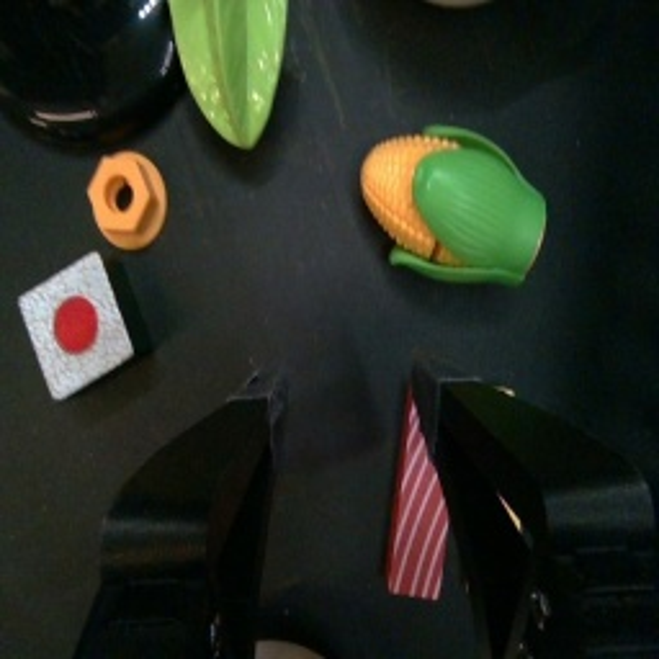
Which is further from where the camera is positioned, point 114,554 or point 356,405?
point 356,405

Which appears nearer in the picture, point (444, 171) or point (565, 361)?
point (444, 171)

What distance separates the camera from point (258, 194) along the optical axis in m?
0.190

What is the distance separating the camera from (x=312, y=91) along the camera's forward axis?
0.193m

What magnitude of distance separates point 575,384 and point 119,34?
24.4cm

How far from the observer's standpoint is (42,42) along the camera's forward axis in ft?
0.563

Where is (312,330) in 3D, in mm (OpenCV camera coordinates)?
(-9, 1, 191)

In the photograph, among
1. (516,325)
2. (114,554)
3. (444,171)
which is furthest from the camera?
(516,325)

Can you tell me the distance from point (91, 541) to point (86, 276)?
0.298ft

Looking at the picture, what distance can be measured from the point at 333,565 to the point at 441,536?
0.051 m

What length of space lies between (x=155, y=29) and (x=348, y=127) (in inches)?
3.56

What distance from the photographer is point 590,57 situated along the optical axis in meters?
0.204

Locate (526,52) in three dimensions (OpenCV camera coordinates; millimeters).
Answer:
(98, -104, 201)

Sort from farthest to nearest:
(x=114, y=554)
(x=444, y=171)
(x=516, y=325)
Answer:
1. (x=516, y=325)
2. (x=444, y=171)
3. (x=114, y=554)

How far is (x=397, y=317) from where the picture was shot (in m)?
0.194

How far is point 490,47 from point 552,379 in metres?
0.128

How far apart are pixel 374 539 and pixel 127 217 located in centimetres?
15.7

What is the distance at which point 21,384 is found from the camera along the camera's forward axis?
7.13 inches

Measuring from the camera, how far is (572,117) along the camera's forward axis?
0.203 meters

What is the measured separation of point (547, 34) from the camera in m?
0.202

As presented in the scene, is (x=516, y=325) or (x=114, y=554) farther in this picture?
(x=516, y=325)

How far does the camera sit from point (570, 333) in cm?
20.0

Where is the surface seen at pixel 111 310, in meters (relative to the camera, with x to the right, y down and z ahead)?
(-0.090, -0.005, 0.164)
